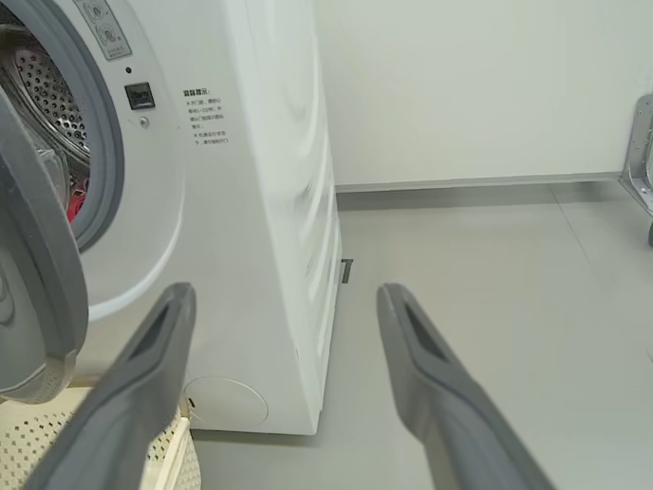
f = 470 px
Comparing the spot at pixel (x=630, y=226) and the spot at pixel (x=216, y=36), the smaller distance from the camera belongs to the spot at pixel (x=216, y=36).
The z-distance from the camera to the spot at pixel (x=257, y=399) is 47.9 cm.
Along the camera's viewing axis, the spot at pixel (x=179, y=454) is 39.3 cm out.
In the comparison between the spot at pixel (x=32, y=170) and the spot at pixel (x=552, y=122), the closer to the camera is the spot at pixel (x=32, y=170).
